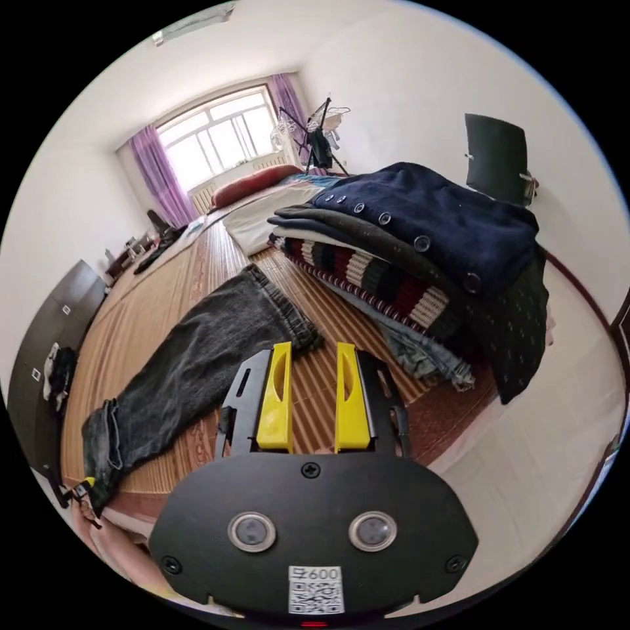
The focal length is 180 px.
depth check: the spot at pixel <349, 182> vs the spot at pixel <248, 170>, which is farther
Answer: The spot at pixel <248, 170>
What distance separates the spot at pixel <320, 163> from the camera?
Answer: 7.2 feet
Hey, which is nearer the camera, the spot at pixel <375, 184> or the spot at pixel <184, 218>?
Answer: The spot at pixel <375, 184>
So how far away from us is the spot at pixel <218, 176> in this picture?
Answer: 10.6 feet
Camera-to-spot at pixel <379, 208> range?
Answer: 0.8 feet
